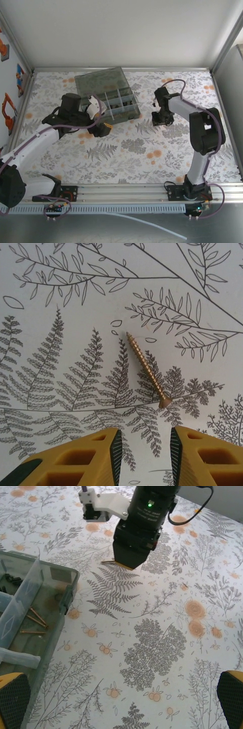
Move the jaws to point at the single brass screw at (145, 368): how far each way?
Move 0 mm left and 30 mm up.
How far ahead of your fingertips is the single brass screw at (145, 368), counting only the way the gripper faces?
12 mm more.
